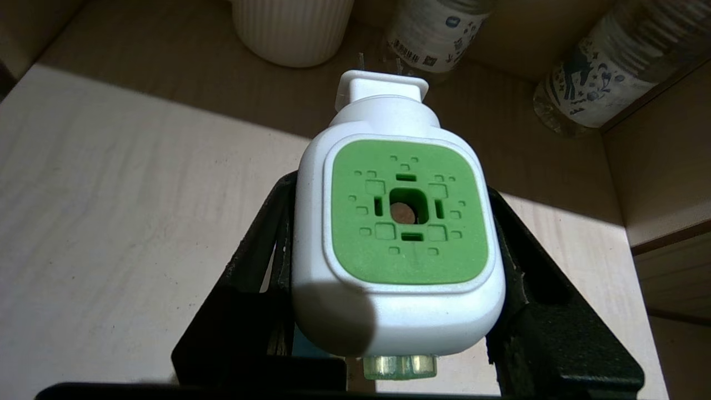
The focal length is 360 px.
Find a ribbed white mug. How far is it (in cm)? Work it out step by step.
Location: (290, 29)
Edges: (238, 33), (343, 33)
Size in pixels = 343 - 238 = 105 px
True size ~ 8.5 cm
Distance from the camera = focal length * true size / size in pixels = 360 * 8.5 / 105 = 29.1 cm
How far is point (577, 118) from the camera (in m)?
0.33
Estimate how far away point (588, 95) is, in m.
0.31
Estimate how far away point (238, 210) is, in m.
0.23
